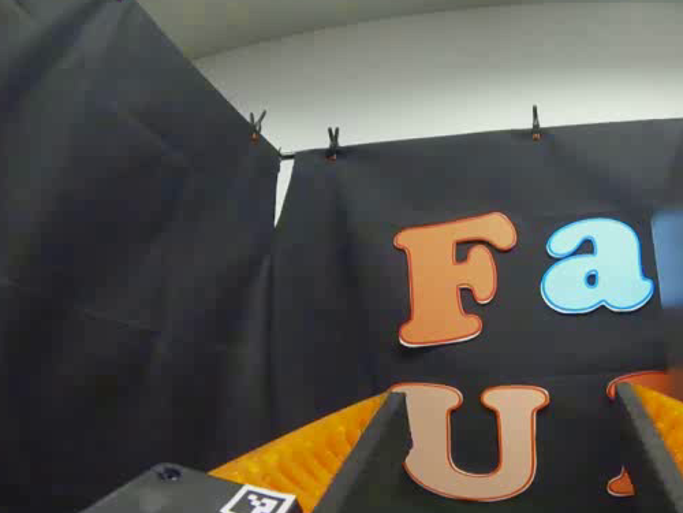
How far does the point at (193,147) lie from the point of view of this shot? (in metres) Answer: 0.85 m
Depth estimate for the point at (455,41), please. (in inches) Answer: 67 in
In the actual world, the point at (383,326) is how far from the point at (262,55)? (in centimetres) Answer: 202 cm
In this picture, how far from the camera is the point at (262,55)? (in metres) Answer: 2.24 m
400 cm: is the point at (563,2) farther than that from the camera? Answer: no
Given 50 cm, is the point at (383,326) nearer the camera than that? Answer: no
